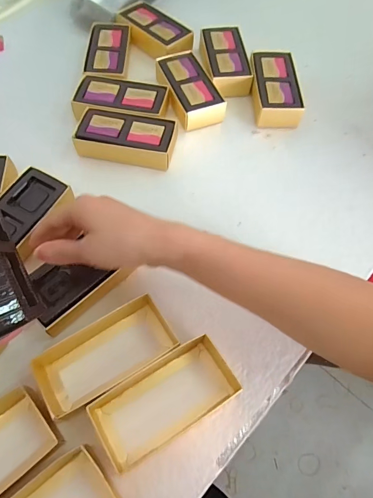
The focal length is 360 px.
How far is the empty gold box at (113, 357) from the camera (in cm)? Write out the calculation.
Endpoints: (40, 392), (162, 316)
Real size ≈ 13.1 cm
Size in pixels = √((162 − 40)² + (392 − 316)²) = 144 px
Distance from the camera = focal length × real size / size in pixels = 360 × 13.1 / 144 = 32.8 cm
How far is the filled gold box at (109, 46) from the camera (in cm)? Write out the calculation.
Endpoints: (106, 23), (106, 76)
Real size ≈ 7.6 cm
Size in pixels = 76 − 23 = 53 px
Distance from the camera = focal length × real size / size in pixels = 360 × 7.6 / 53 = 51.6 cm
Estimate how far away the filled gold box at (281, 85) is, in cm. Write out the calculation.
Endpoints: (278, 51), (278, 128)
Real size ≈ 10.3 cm
Size in pixels = 128 − 51 = 77 px
Distance from the camera = focal length × real size / size in pixels = 360 × 10.3 / 77 = 48.2 cm
